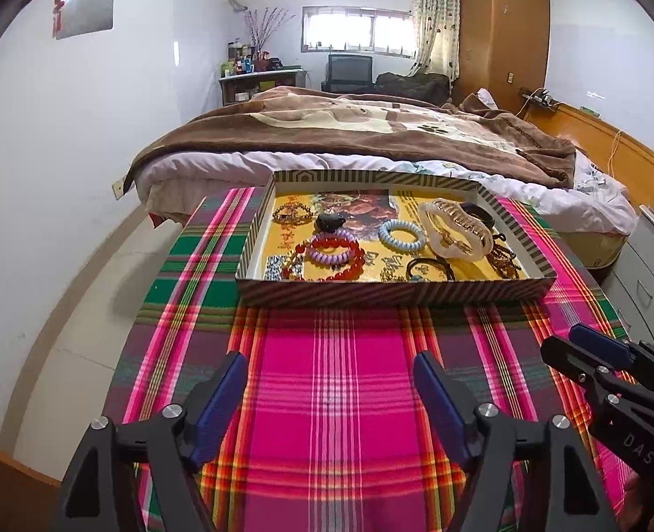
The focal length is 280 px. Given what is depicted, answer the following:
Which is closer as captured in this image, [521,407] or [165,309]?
[521,407]

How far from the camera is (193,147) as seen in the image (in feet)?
2.114

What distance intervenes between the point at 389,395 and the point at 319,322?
84mm

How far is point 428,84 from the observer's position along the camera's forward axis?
1969mm

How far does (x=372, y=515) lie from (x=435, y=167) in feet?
2.366

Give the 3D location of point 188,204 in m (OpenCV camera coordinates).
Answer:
(-0.379, -0.172, 0.679)

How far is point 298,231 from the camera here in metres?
0.319

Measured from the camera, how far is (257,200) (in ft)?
1.264

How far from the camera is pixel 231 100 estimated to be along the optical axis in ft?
7.087

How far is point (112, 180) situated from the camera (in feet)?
3.475

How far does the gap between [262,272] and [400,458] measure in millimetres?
204

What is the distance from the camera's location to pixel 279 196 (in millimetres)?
391

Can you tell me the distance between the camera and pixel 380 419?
162 mm

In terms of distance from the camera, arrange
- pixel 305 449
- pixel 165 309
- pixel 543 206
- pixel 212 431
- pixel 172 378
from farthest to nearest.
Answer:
pixel 543 206 > pixel 165 309 > pixel 172 378 > pixel 305 449 > pixel 212 431

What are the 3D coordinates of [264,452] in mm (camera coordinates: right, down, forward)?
(-41, 118, 143)

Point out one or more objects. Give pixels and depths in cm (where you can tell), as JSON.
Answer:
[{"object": "black hair tie", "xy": [430, 268]}, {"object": "plaid-covered table", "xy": [335, 371], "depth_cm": 19.2}, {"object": "striped cardboard tray", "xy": [394, 294], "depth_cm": 22.3}, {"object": "brown blanket", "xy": [358, 132], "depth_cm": 84.6}, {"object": "blue coil band", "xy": [401, 235]}, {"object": "purple coil band", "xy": [331, 253]}]

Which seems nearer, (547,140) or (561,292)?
(561,292)

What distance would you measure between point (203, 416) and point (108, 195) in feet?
5.012
